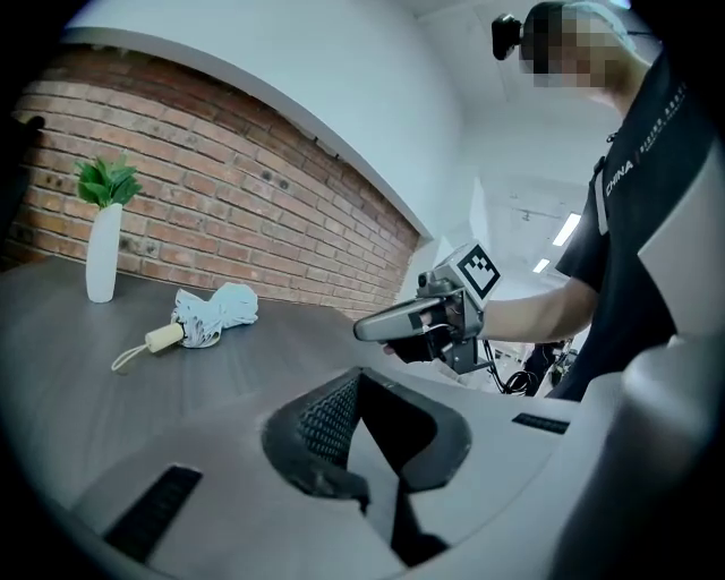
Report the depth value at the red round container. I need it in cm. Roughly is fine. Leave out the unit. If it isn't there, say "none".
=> none
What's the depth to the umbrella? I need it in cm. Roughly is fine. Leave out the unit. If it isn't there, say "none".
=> 26
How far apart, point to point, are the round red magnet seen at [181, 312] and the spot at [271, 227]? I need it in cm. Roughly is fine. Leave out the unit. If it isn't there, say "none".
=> none
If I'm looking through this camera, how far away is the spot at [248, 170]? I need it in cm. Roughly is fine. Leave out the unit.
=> 46
